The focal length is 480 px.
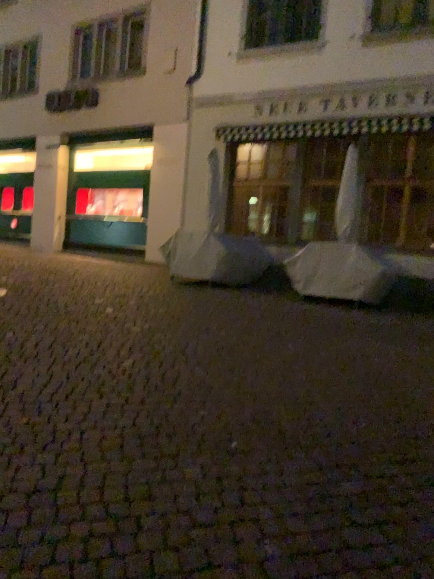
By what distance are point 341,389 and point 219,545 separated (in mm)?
1950

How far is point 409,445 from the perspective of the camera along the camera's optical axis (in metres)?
2.77

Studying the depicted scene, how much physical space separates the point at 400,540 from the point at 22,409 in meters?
2.16

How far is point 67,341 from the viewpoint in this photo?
429 centimetres

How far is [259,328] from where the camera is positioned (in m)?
4.62

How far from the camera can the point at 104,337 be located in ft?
14.5

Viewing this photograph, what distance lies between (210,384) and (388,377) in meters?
1.45

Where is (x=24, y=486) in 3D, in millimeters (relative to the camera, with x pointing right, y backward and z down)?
(-851, -2141, 903)

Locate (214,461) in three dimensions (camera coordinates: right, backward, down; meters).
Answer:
(-0.01, -2.52, 0.93)

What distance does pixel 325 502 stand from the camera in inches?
87.0

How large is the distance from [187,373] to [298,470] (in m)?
1.32

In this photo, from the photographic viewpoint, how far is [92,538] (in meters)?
1.82

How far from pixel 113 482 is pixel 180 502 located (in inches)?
13.5

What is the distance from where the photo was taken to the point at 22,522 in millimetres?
1899

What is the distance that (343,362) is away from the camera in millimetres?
4016

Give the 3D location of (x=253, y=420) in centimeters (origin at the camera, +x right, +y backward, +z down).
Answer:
(23, -303, 86)

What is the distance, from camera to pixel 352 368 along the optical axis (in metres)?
3.91
